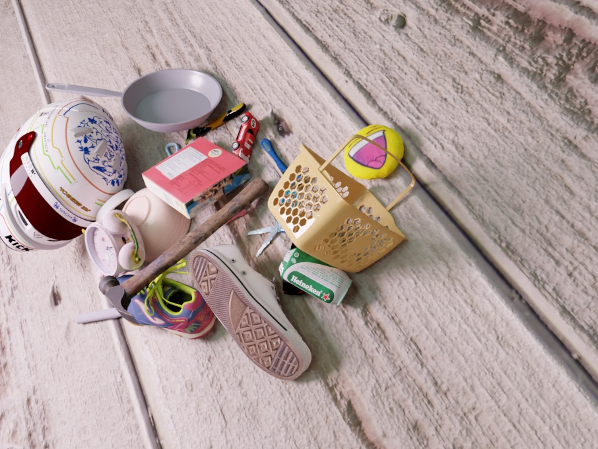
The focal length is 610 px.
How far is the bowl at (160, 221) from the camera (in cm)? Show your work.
Edges: (132, 195), (171, 246)
True size ~ 12.2 cm
Size in pixels = sqrt((171 - 132)**2 + (246 - 195)**2) = 64 px
Distance = focal length * true size / size in pixels = 610 * 12.2 / 64 = 116.3 cm
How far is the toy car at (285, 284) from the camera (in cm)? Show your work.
Edges: (292, 243), (303, 295)
True size ~ 8.2 cm
Size in pixels = sqrt((303 - 292)**2 + (295 - 243)**2) = 53 px
Distance = focal length * true size / size in pixels = 610 * 8.2 / 53 = 94.4 cm
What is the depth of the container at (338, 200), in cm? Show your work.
Edges: (289, 165), (403, 240)
True size ~ 19.1 cm
Size in pixels = sqrt((403 - 289)**2 + (240 - 165)**2) = 136 px
Distance = focal length * true size / size in pixels = 610 * 19.1 / 136 = 85.7 cm
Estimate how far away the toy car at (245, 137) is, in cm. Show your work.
Edges: (252, 114), (239, 157)
True size ~ 8.2 cm
Size in pixels = sqrt((252 - 239)**2 + (157 - 114)**2) = 45 px
Distance = focal length * true size / size in pixels = 610 * 8.2 / 45 = 111.2 cm
